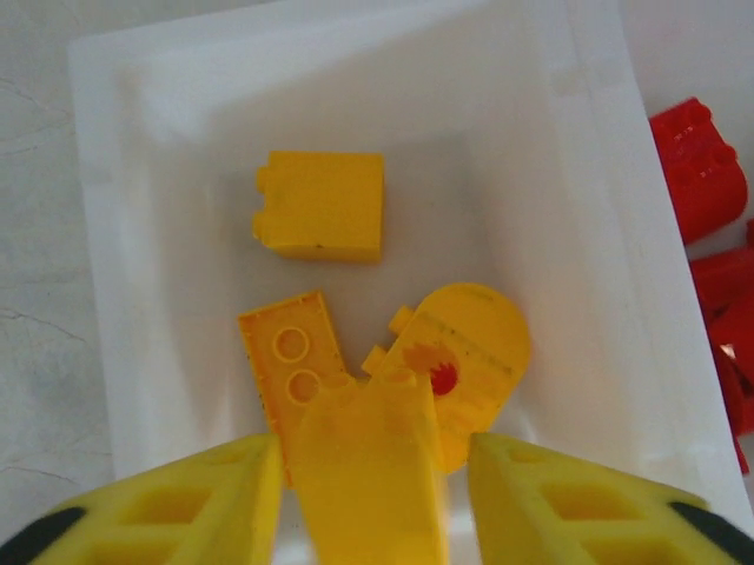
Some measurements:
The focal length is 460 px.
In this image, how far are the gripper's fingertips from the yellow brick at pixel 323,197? 8.6 centimetres
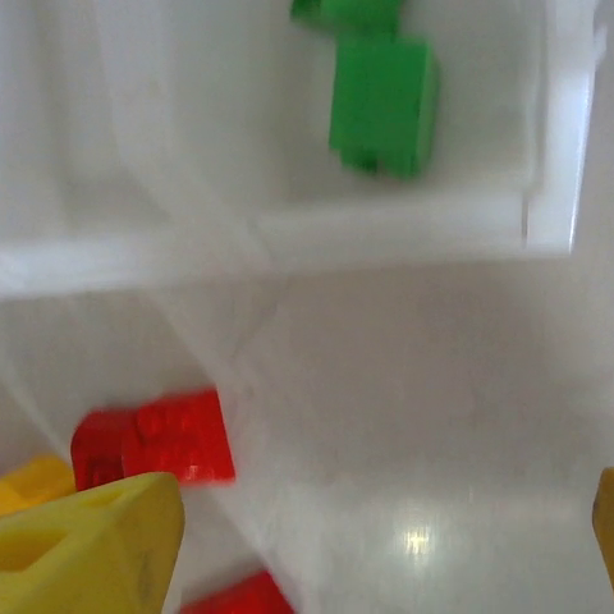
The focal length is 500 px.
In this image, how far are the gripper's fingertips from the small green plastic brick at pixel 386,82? 13.3 centimetres
